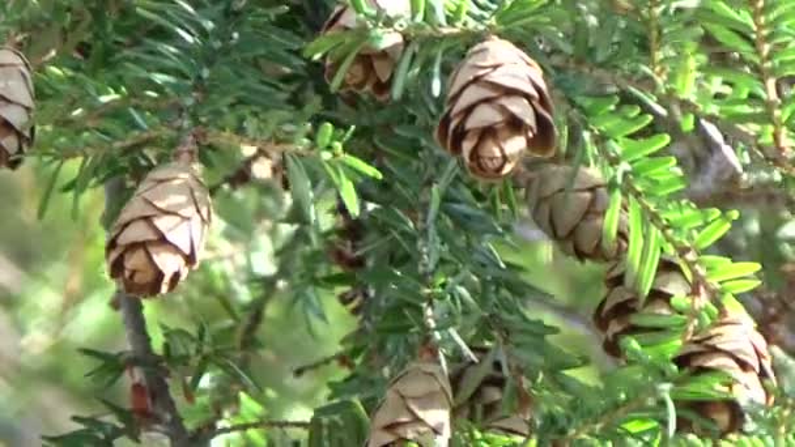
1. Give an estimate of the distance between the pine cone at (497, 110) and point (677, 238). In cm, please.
3.5
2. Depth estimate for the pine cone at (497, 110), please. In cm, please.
25.9
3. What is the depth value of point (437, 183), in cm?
29.1
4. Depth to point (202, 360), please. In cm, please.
35.1
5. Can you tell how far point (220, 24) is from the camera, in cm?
29.6
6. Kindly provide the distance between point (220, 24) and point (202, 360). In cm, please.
8.0
